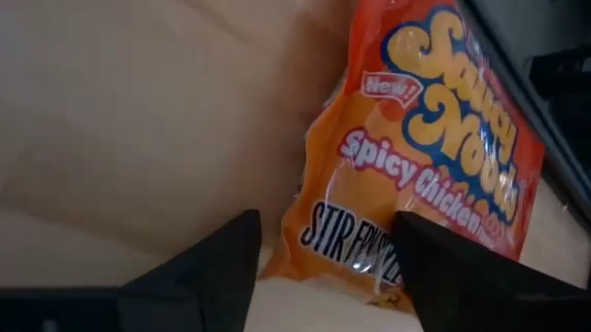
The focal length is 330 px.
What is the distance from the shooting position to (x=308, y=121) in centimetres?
11.3

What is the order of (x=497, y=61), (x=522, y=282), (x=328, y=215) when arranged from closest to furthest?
1. (x=522, y=282)
2. (x=328, y=215)
3. (x=497, y=61)

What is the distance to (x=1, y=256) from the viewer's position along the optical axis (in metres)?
0.066

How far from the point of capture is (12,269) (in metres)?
0.068

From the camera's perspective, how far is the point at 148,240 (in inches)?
3.28

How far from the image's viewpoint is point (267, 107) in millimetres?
101

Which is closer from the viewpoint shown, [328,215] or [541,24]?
[328,215]

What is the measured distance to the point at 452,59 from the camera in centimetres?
11.4

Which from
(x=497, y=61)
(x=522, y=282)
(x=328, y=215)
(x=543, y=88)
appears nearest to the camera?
(x=522, y=282)

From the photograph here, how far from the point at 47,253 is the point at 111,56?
4.5 centimetres

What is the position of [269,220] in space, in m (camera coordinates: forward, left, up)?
(0.107, 0.008, -0.017)

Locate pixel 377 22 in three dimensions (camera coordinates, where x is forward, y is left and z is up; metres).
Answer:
(0.105, -0.026, 0.046)

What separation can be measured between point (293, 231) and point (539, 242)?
0.877 ft

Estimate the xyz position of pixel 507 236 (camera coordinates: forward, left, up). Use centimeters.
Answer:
(14.3, -9.2, -3.1)

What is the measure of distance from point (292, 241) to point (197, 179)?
0.032 meters

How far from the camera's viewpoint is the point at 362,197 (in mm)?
99

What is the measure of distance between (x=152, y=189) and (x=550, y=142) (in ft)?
0.848

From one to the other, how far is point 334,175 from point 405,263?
32 mm

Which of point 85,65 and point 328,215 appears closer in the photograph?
point 85,65

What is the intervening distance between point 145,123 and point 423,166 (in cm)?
8.3

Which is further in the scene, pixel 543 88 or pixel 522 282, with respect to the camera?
pixel 543 88

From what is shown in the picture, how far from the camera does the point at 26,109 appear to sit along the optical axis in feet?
0.221

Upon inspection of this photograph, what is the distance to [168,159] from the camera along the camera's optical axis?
0.084 metres
